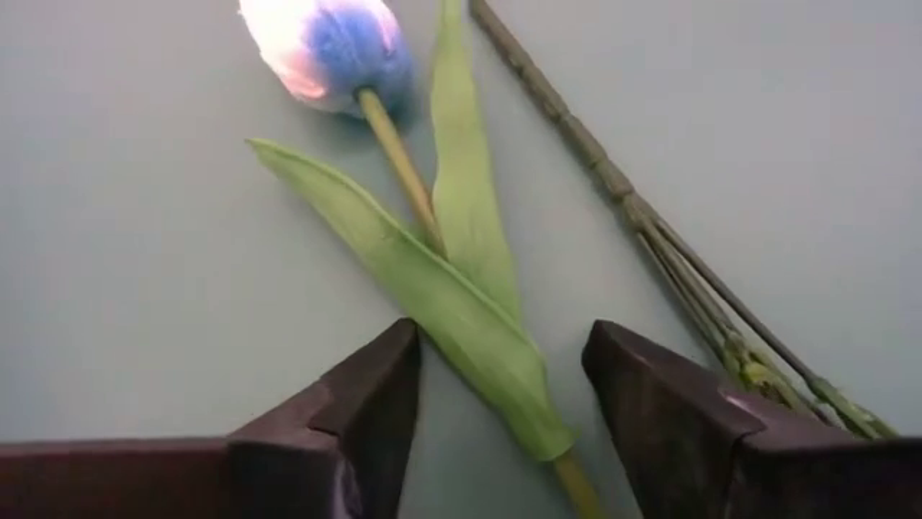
If you push the bud sideways from its right side, as seen from the camera, does it move away from the gripper or toward the gripper? Answer: away from the gripper
Which side of the gripper, from the camera's view, would an incorrect description put the bud on, left or right? Answer: right
